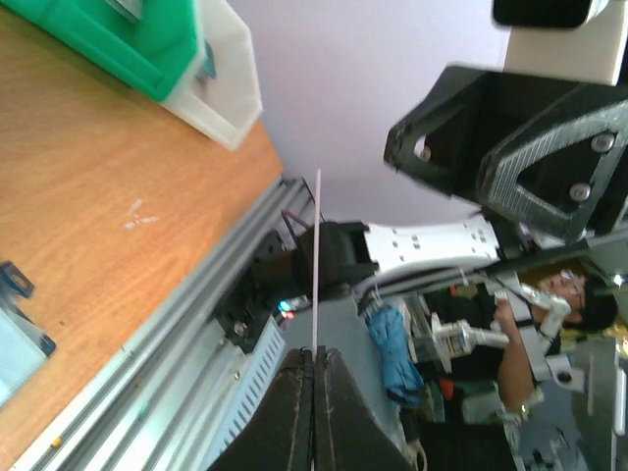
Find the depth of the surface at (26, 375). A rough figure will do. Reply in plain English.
Depth: 9 inches.
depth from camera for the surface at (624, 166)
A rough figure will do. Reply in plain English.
Around 7 inches.
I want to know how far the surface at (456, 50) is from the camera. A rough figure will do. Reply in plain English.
Its depth is about 24 inches.
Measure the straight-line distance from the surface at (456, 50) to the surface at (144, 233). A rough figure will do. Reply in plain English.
Looks like 21 inches.
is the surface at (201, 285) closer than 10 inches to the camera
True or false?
false
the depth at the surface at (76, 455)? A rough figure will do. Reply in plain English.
The surface at (76, 455) sits about 10 inches away.
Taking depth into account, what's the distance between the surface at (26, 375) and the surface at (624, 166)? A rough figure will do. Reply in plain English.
That's roughly 13 inches.
